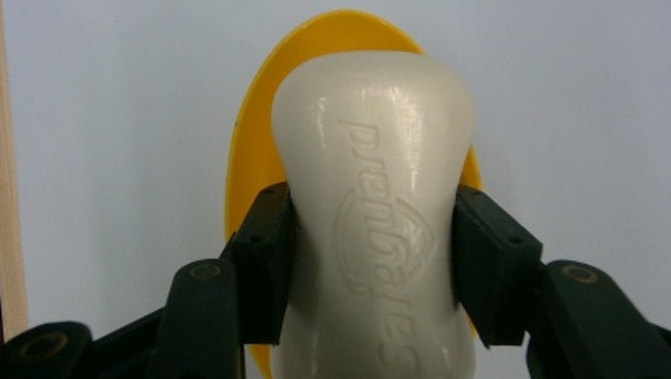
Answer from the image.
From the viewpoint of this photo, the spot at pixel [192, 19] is 170 millimeters away.
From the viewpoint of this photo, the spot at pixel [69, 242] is 158 millimeters away.
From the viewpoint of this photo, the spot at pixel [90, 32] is 166 millimeters away.
